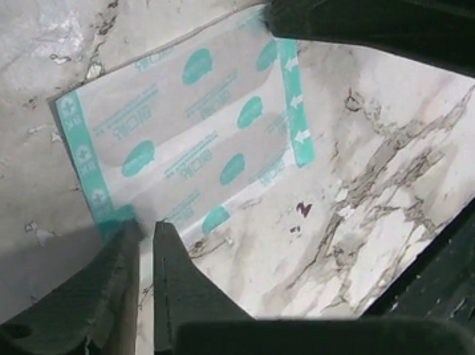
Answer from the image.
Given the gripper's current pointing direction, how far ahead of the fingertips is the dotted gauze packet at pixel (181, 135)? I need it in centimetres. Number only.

2.6

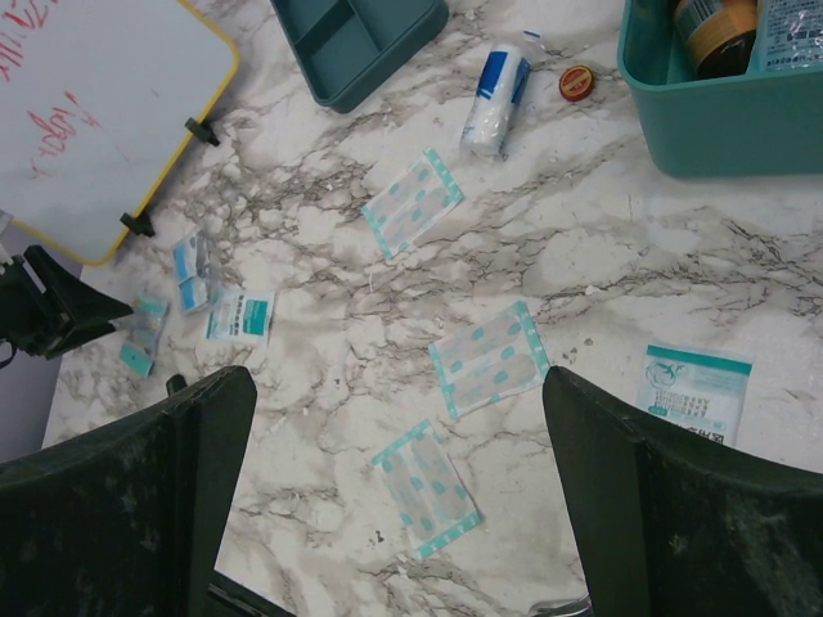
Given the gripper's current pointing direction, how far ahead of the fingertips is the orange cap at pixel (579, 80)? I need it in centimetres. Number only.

30.1

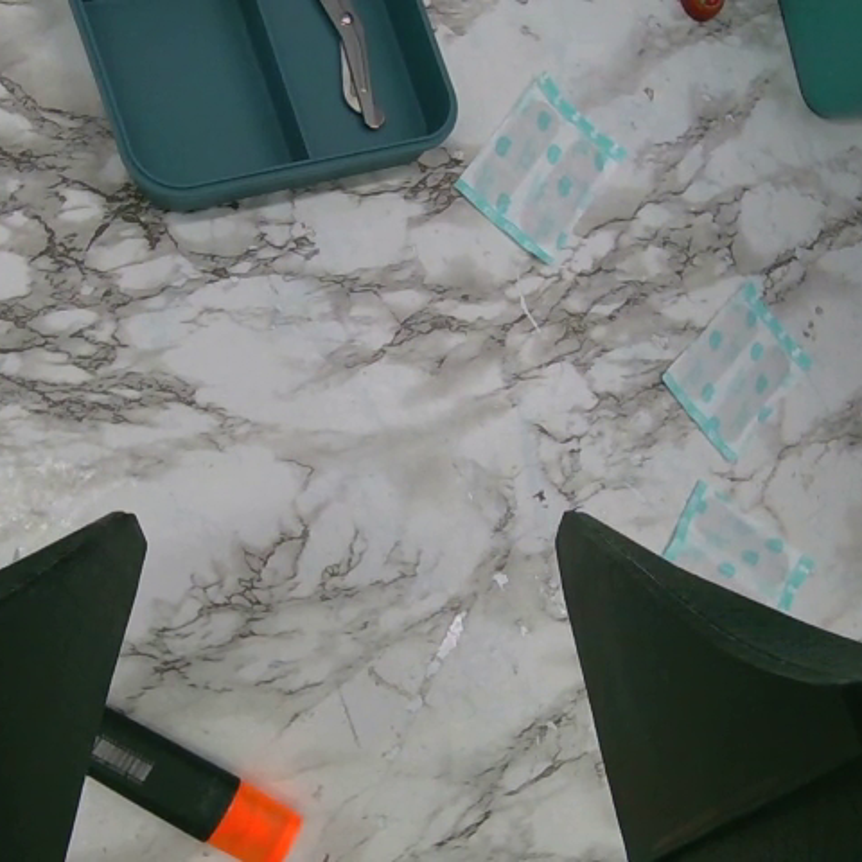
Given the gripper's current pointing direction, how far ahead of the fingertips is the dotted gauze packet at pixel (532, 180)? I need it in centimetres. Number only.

26.5

